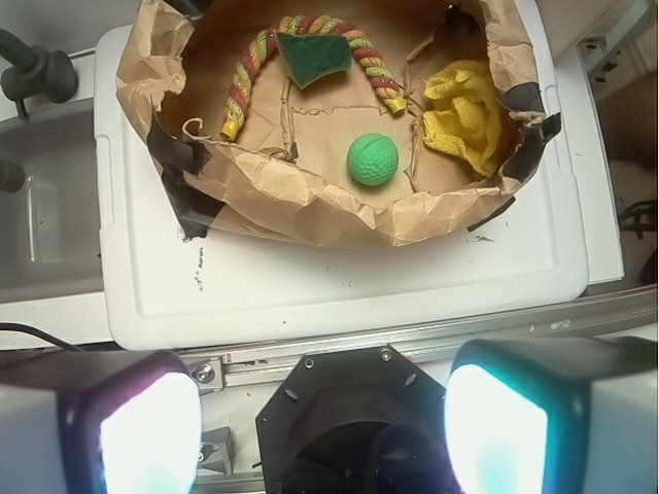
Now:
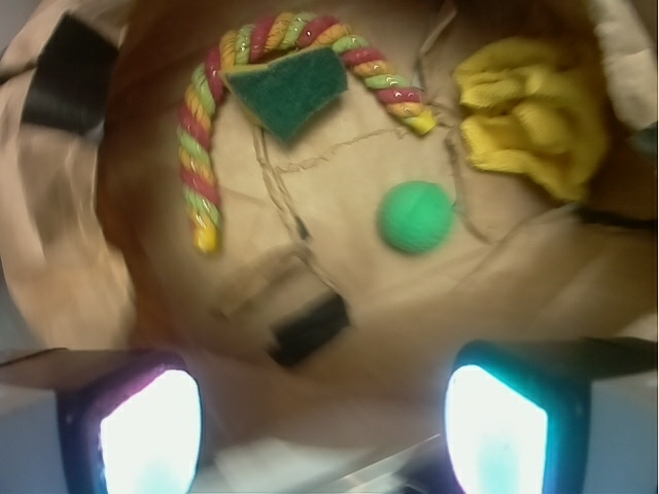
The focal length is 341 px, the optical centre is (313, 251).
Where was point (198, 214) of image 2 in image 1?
[231, 114]
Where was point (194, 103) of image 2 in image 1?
[253, 50]
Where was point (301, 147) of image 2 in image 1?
[312, 101]
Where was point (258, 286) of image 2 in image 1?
hidden
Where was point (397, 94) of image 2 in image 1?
[383, 81]
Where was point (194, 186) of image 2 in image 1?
[235, 98]
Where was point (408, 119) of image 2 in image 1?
[386, 100]
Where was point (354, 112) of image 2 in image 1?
[354, 90]
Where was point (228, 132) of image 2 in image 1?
[268, 78]
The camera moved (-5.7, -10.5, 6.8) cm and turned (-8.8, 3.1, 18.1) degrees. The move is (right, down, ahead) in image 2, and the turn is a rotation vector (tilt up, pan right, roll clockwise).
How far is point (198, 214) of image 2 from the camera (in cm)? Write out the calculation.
In image 1: (231, 114)
Lens distortion: small
With the camera's turn undone = (231, 114) rotated by (8.8, -3.1, -18.1) degrees = (154, 86)
Parallax in y = 86 − 214 = -128 px
Pixels from centre = 86 − 251 = -165 px
Depth = (focal length × move down − pixels from centre × move ahead) / parallax = (341 × (-10.5) − (-165) × 6.8) / (-128) = (-3580.5 − (-1122)) / (-128) = -2458.5 / (-128) = 19.2 cm
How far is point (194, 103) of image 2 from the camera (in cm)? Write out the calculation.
In image 1: (253, 50)
Lens distortion: too large to triangulate
Depth by eye ≈ 18.3 cm
